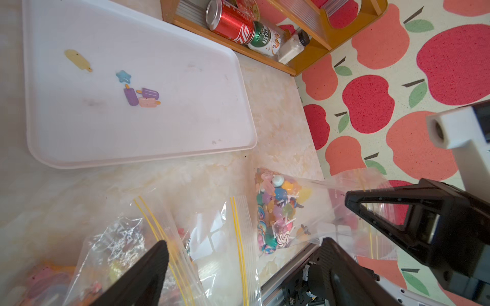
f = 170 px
(1) Estimate the sideways and vertical offset of the blue star from the gripper's line of sight. I need it in centimeters.
Solution: left by 19.9 centimeters; up by 6.2 centimeters
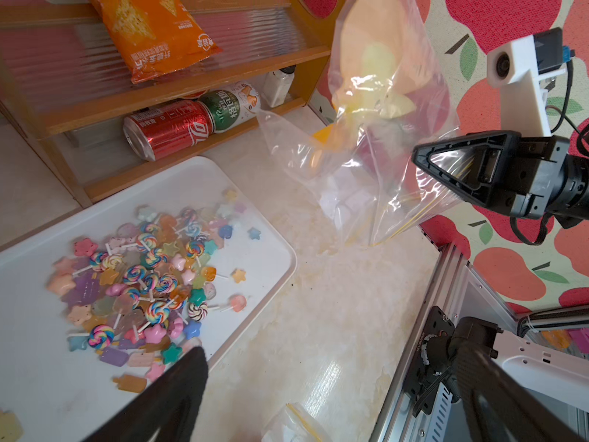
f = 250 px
(2) Estimate the sideways and vertical offset of the white tray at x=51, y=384 from the gripper's line of sight. I need it in centimeters.
Solution: left by 30.8 centimeters; down by 19.2 centimeters
